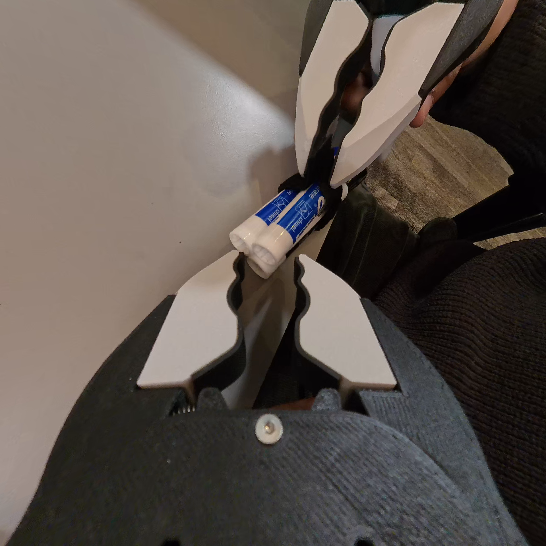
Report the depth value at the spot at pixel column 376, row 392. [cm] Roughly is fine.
6 centimeters
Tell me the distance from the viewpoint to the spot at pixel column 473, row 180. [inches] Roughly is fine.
64 inches
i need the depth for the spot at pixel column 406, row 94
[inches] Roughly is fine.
4 inches
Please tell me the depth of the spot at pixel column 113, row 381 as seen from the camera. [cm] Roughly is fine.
6 centimeters
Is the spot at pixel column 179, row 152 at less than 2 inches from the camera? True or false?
false
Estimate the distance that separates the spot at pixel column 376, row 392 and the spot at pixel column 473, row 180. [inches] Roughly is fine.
87 inches
